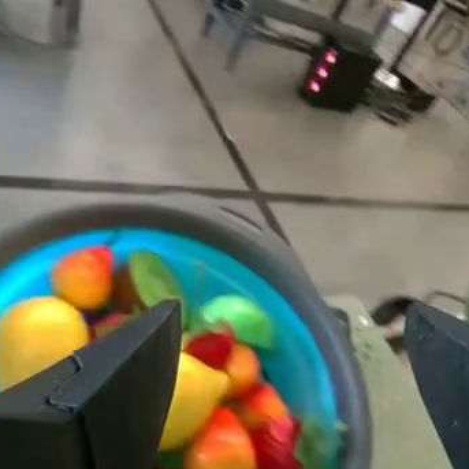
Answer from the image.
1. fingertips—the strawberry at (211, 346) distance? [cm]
approximately 11.6 centimeters
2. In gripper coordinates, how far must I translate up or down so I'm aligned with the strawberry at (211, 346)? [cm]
down: 6.4 centimeters
